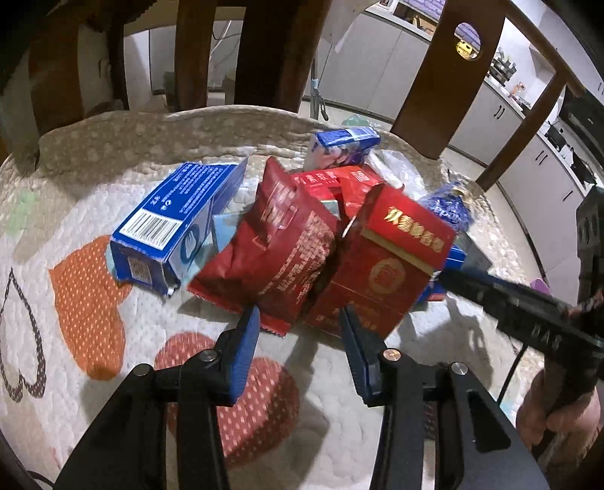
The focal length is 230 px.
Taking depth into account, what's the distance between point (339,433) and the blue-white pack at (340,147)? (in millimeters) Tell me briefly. Going straight from point (339,433) to the blue-white pack at (340,147) covers 224 mm.
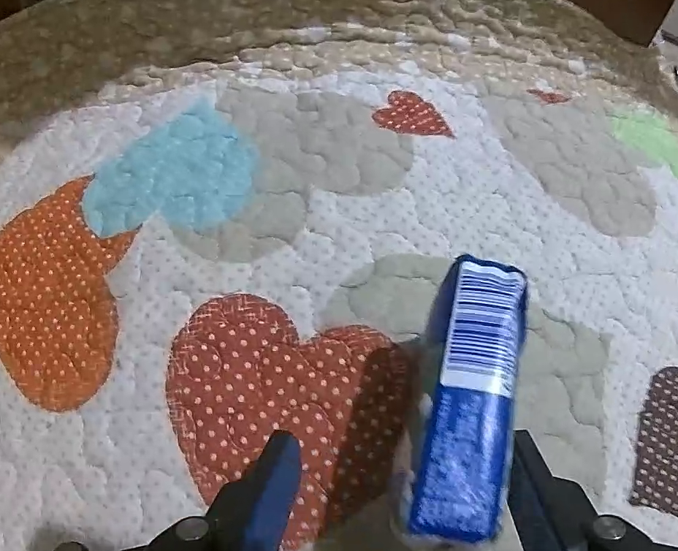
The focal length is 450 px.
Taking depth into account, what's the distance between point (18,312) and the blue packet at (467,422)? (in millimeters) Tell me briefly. Going straight from point (18,312) to the blue packet at (467,422) covers 187 mm.
